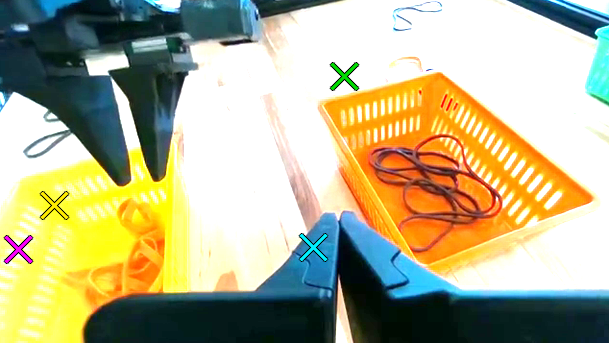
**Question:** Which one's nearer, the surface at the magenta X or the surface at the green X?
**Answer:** The surface at the magenta X

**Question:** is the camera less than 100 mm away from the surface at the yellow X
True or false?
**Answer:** False

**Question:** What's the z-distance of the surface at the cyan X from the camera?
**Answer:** 75 mm

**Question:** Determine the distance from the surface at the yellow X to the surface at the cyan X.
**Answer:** 245 mm

